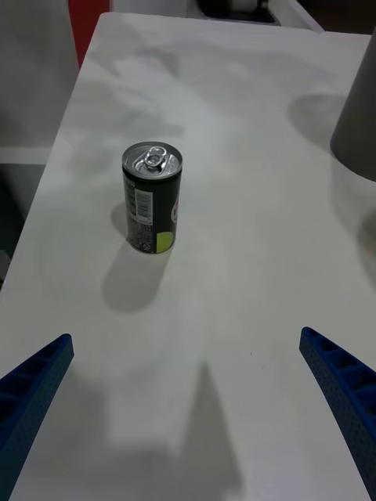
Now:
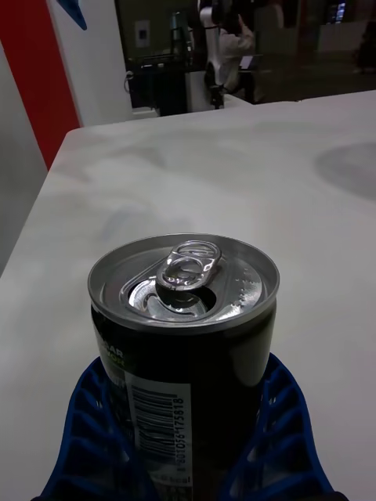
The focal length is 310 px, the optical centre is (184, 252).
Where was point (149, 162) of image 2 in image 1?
[167, 69]
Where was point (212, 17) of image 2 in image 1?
out of view
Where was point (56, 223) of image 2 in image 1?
[91, 106]
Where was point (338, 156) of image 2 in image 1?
[312, 102]
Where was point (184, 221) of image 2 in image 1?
[179, 127]
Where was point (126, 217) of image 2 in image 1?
[141, 114]
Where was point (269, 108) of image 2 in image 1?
[290, 34]
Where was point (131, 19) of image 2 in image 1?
out of view
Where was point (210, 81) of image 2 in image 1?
out of view
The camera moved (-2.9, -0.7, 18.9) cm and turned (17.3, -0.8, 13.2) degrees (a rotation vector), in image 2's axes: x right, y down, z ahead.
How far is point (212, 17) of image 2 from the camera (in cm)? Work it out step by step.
In image 1: out of view, so can't triangulate
Depth by eye ≈ 198.4 cm
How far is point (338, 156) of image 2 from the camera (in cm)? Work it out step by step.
In image 1: (312, 102)
Lens distortion: small
Without the rotation = (312, 102) rotated by (-17.3, 0.8, -13.2) degrees = (280, 182)
Disparity in x = 280 - 338 = -58 px
Pixels from centre = 280 - 184 = 96 px
Depth = (focal length · move right - pixels from centre · move ahead) / disparity = (310 · (-2.9) - 96 · 18.9) / (-58) = (-899 - 1814.4) / (-58) = -2713.4 / (-58) = 46.8 cm
